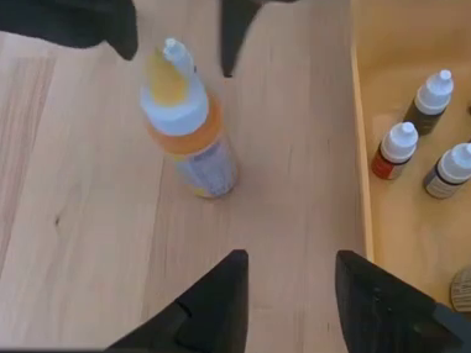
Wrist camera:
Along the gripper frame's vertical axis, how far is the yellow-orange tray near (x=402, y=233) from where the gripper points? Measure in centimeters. 4 centimeters down.
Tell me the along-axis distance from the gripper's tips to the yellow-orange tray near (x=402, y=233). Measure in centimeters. 11 centimeters.
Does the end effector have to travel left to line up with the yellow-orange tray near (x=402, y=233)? Nope.
